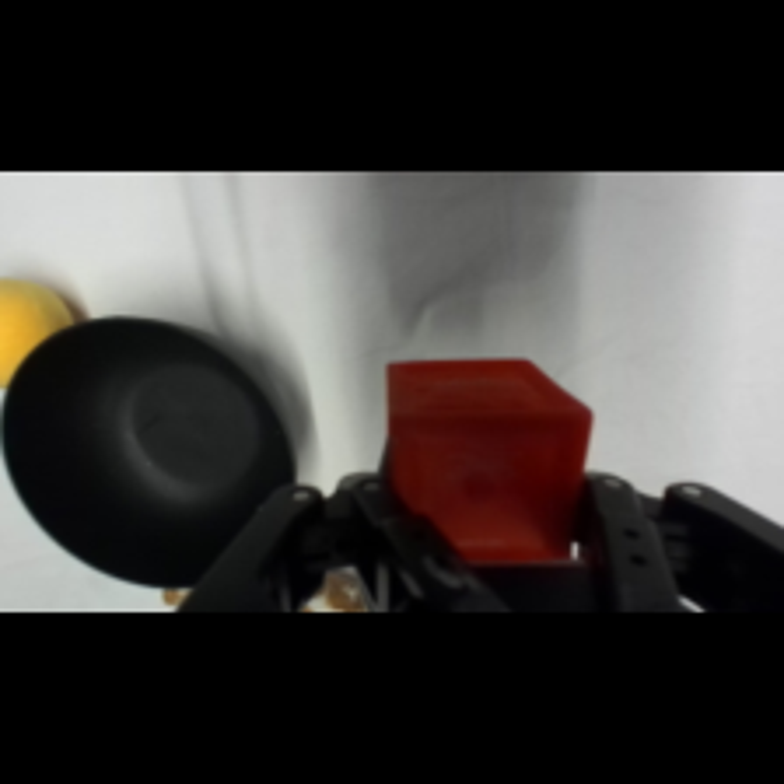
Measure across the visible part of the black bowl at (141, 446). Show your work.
Actual span ≈ 15.3 cm
Edges: (50, 534), (223, 355)
Apparent span = sqrt((223 - 50)^2 + (534 - 355)^2) = 249 px
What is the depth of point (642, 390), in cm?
28.4
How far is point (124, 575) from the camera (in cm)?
27.3
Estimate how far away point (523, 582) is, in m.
0.085
